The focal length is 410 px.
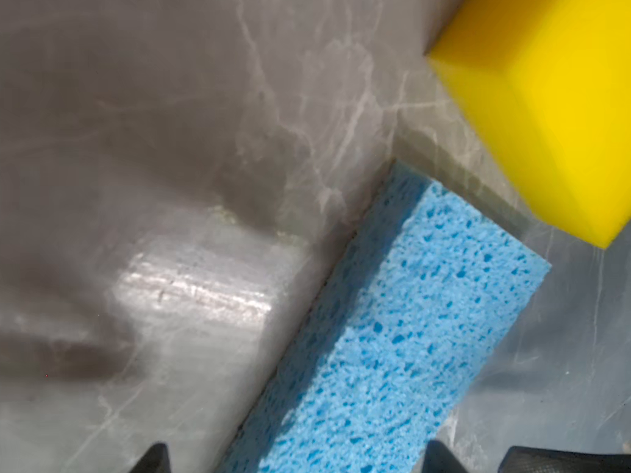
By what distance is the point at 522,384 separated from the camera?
0.225 m

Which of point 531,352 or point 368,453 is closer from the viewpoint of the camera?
point 368,453

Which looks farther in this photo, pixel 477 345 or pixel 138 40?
pixel 477 345

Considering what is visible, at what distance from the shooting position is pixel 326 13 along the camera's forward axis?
3.48 inches

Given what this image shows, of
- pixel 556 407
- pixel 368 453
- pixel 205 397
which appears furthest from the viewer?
pixel 556 407

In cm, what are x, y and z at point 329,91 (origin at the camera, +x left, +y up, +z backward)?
(-0.3, 3.2, -9.7)

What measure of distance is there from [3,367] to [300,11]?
97mm

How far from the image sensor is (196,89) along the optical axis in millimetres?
82

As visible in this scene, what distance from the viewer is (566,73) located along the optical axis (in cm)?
9.3

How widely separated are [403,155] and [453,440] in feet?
0.532

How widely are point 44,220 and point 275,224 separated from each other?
0.051m

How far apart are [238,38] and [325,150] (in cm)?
3.3

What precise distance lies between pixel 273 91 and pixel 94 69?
3.6 cm

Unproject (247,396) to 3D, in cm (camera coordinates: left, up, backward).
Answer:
(2.2, -4.7, -12.9)

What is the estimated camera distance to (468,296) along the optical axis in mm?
134

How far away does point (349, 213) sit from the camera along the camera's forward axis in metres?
0.116

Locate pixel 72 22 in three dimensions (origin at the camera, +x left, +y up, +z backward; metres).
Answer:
(0.042, 0.034, -0.068)

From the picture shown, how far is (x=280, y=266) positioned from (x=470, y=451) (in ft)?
0.609

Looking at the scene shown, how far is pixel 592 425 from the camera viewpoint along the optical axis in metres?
0.323

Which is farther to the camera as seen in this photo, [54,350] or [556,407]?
[556,407]

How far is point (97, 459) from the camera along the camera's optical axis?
111mm

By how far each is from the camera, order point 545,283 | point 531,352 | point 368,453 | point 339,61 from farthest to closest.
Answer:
point 531,352 → point 545,283 → point 368,453 → point 339,61

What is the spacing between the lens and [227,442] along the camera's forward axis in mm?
134
